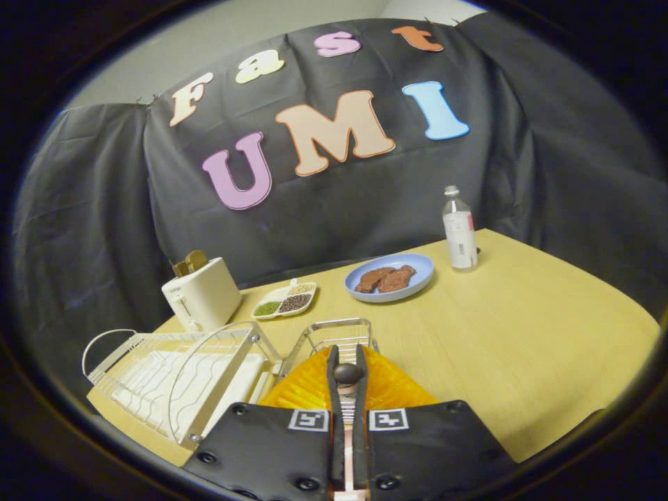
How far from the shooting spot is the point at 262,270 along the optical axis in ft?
3.00

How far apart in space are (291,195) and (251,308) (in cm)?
47.3

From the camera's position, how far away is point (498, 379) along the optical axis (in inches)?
5.99

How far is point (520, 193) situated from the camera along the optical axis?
0.60 meters

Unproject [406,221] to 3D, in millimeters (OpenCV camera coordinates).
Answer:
(243, -115, 744)

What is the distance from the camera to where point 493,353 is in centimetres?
19.1

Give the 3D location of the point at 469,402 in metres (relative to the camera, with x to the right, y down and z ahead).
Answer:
(0.130, 0.171, 0.143)

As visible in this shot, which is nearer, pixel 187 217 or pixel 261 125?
pixel 261 125

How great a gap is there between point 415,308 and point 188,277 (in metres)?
0.50

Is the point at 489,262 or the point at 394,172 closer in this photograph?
the point at 489,262

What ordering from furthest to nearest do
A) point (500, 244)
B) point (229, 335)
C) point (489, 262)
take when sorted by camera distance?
point (500, 244), point (489, 262), point (229, 335)

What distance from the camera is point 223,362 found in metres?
0.32

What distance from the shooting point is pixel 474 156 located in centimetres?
60.9

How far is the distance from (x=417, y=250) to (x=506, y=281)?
322mm

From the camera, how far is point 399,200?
0.73 meters

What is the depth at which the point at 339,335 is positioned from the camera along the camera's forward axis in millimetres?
348

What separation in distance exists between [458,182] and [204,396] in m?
0.90

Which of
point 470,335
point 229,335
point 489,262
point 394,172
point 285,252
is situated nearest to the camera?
point 470,335

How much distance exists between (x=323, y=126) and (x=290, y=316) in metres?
0.72

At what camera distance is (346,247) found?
829 mm

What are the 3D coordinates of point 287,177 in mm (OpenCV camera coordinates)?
(-172, -305, 785)

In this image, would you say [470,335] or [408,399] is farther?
[470,335]

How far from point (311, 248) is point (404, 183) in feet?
1.41
